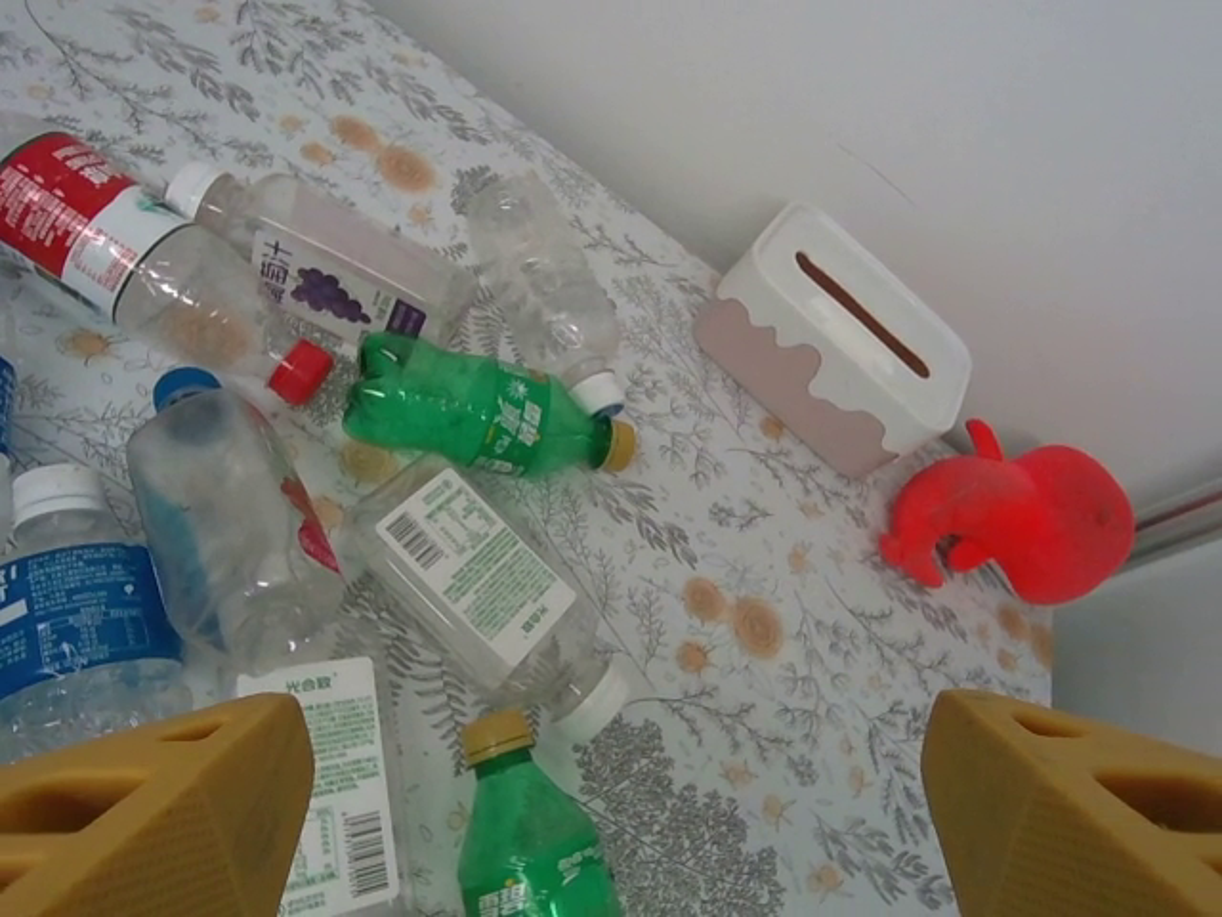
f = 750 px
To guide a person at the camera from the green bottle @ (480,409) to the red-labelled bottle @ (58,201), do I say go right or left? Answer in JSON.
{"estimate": "left"}
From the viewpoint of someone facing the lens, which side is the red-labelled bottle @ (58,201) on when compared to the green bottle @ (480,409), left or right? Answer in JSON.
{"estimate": "right"}
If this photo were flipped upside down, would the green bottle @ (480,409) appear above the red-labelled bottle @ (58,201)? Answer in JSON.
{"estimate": "yes"}
